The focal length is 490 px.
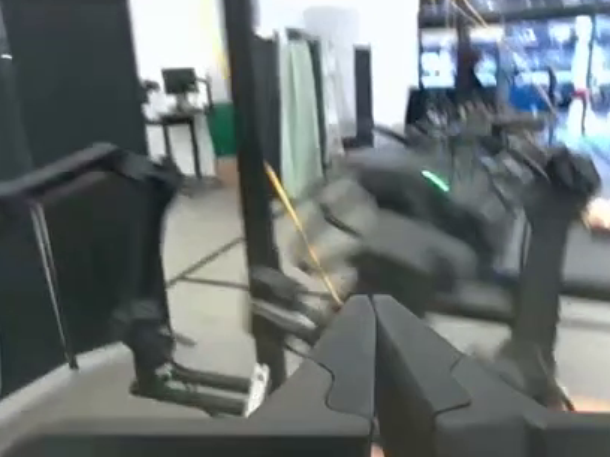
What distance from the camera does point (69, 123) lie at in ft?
7.16

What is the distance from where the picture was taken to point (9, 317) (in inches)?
81.69

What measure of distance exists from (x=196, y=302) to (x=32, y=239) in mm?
1186

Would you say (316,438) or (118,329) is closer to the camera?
(316,438)

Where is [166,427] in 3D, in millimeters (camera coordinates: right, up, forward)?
(-10, -14, 35)

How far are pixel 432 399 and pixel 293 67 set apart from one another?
546.5 centimetres

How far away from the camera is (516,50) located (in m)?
4.47

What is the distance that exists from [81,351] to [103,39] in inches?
58.41

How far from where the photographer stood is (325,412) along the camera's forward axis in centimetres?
5.8

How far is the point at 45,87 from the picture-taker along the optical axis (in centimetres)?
211.7

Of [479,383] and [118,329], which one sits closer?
[479,383]

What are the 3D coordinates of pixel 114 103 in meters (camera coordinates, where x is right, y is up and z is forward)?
(-0.874, 0.574, 2.264)

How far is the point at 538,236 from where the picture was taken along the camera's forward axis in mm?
586

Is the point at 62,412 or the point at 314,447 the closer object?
the point at 314,447

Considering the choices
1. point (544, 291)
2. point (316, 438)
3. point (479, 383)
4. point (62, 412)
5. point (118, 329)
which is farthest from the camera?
point (62, 412)

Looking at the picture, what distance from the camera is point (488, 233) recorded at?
401 mm

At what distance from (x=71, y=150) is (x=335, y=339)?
2.39 m

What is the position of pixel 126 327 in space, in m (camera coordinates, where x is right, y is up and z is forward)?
(-0.305, -0.171, 0.844)

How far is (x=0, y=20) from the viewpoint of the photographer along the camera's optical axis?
6.583 feet

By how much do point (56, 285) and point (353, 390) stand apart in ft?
8.23

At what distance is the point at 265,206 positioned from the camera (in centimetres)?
65.9

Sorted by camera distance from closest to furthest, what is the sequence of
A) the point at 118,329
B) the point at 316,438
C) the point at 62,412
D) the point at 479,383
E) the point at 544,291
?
the point at 316,438 < the point at 479,383 < the point at 544,291 < the point at 118,329 < the point at 62,412

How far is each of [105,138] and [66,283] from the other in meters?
0.70
